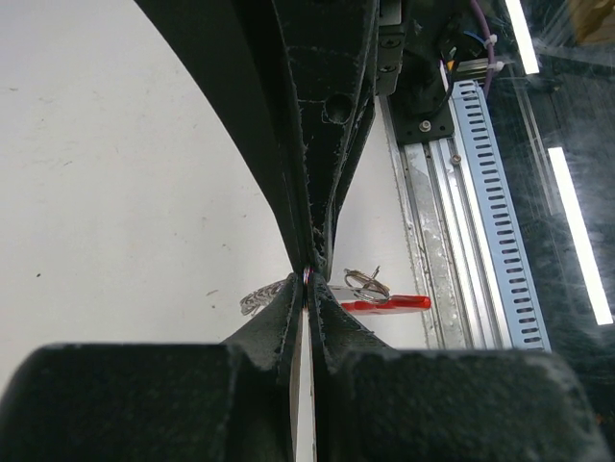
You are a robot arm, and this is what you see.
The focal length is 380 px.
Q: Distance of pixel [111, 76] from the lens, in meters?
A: 0.52
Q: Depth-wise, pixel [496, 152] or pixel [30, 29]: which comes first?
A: pixel [496, 152]
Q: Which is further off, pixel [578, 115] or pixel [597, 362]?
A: pixel [578, 115]
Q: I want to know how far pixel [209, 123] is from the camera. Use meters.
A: 0.49
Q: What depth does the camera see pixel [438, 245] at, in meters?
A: 0.43
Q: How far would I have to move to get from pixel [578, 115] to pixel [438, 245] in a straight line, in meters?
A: 0.24
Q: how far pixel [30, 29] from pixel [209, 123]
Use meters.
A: 0.32
